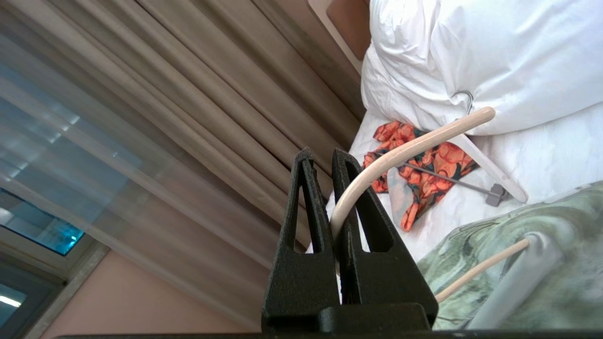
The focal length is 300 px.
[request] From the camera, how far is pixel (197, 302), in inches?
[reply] Its depth is about 56.3 in.
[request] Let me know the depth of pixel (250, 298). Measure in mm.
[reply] It's roughly 1566 mm from the lens.
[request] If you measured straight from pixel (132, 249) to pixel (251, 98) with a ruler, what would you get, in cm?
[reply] Just about 95.9 cm.
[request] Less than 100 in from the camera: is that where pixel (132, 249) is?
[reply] yep
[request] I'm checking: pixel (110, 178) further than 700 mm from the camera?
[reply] yep
